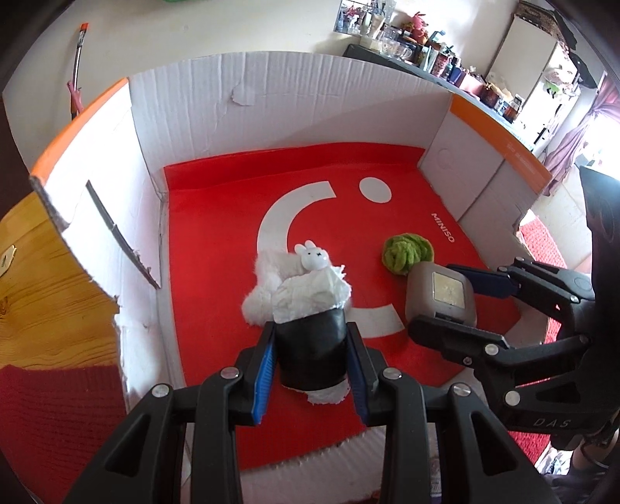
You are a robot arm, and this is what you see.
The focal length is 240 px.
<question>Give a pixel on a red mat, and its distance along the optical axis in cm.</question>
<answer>(217, 240), 15 centimeters</answer>
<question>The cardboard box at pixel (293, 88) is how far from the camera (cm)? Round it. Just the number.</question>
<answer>13</answer>
